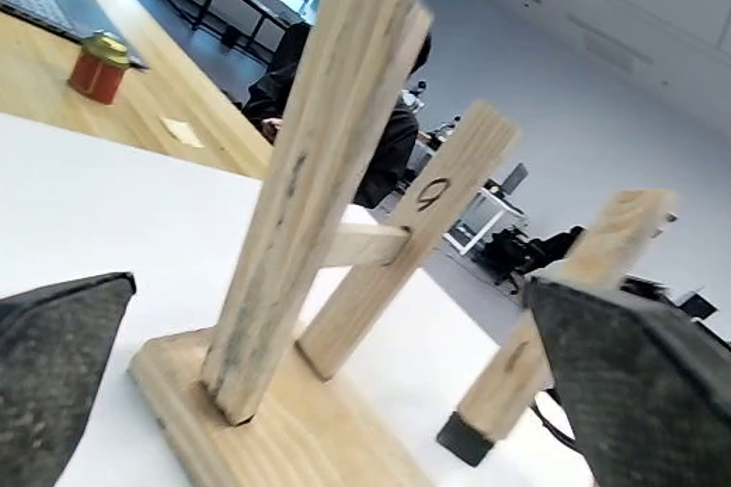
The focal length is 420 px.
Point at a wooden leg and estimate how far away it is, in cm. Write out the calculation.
Position in the image: (451, 180)
Endpoints: (310, 364), (500, 115)
Span in pixels = sqrt((500 - 310)^2 + (364 - 115)^2) = 313 px
Physical span: about 21.6 cm
Distance from the camera = focal length * physical span / span in pixels = 420 * 21.6 / 313 = 29.0 cm
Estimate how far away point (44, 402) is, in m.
0.063
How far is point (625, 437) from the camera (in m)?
0.064
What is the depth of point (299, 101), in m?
0.178
